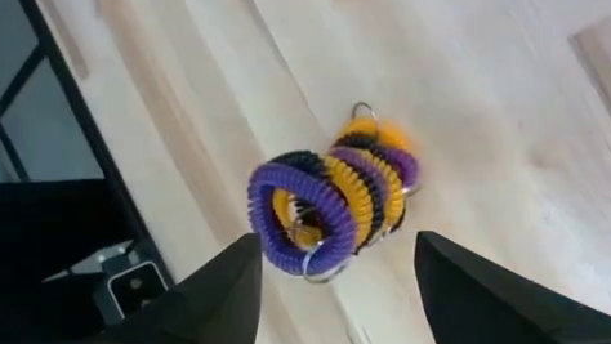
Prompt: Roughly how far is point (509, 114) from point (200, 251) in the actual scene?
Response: 23.8 cm

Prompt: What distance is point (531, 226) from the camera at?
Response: 21.1 cm

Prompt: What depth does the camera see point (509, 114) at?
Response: 20.7 cm

